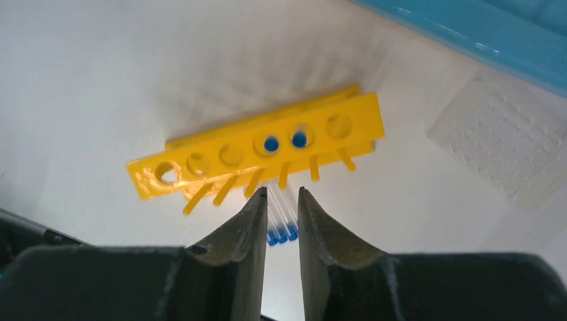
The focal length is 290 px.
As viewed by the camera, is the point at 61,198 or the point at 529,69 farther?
the point at 61,198

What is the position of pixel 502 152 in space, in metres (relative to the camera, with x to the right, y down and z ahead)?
(0.248, -0.009, 0.326)

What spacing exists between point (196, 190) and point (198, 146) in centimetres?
8.0

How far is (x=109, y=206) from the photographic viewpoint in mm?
374

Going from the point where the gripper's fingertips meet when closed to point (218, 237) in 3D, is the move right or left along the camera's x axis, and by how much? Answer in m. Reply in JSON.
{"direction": "left", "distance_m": 0.018}

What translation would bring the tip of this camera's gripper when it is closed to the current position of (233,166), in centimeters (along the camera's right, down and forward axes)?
(-4.5, -1.1, 10.5)

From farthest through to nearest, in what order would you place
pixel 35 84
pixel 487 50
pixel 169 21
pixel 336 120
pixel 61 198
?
pixel 61 198
pixel 35 84
pixel 169 21
pixel 336 120
pixel 487 50

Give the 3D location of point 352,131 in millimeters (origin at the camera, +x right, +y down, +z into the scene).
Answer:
(55, -24, 240)

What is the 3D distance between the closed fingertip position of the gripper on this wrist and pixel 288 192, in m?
0.207

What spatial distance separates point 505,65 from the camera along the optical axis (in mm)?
168

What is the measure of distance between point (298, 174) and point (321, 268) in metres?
0.286

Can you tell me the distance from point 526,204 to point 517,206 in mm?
10

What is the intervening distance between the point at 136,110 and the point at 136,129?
23mm

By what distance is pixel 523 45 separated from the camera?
0.160m

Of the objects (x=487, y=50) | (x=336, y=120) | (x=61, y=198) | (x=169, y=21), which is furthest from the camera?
(x=61, y=198)

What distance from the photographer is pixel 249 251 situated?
75mm

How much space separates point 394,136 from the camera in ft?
1.078

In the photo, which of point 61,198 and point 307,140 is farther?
point 61,198

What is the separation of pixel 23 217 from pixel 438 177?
0.540 m

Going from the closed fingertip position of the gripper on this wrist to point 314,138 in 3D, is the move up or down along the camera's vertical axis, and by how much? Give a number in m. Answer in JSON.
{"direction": "up", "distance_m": 0.035}

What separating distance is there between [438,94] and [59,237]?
20.22 inches

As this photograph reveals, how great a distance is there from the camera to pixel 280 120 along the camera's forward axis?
0.241 metres

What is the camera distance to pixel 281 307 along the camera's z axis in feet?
1.328

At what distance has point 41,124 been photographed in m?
0.348

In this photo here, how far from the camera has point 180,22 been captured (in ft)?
1.008

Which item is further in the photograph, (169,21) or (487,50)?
(169,21)

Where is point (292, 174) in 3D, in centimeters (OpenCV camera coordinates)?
(0.8, 1.7, 34.8)
